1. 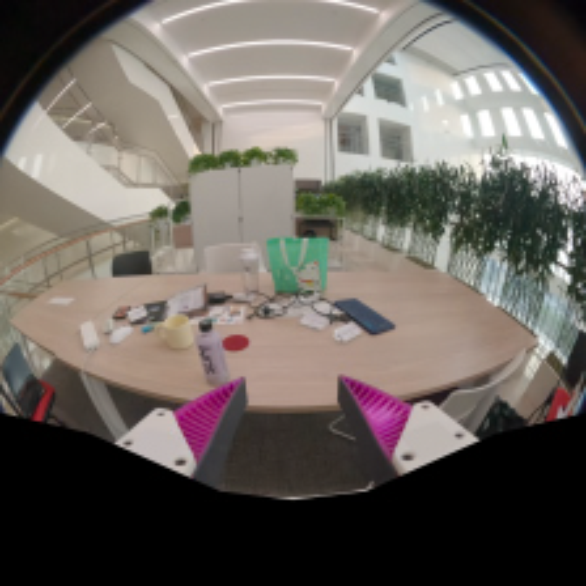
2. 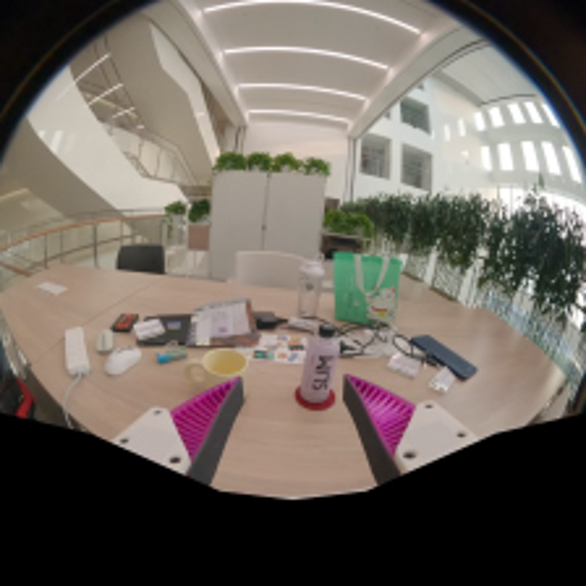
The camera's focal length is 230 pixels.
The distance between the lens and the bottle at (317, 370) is 0.41 m.
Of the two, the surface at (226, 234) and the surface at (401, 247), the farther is the surface at (401, 247).
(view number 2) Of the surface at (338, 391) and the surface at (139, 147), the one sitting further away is the surface at (139, 147).
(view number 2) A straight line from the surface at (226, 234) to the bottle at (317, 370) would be 3.01 m long.
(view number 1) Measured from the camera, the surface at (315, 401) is 0.48 m away.
